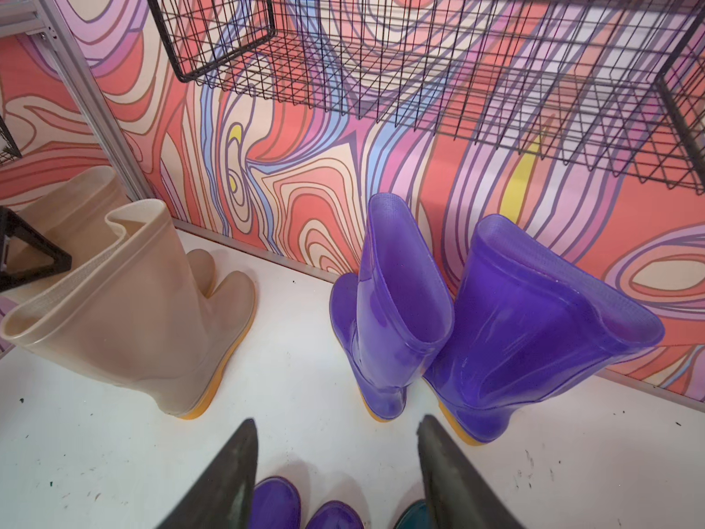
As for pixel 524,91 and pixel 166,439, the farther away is pixel 166,439.
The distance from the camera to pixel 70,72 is 49.3 centimetres.
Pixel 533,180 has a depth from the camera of 38.2 centimetres.
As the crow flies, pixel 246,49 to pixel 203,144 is 30.0 centimetres.
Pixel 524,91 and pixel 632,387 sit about 46.3 centimetres from each other.
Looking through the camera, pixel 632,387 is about 48.4 centimetres away.
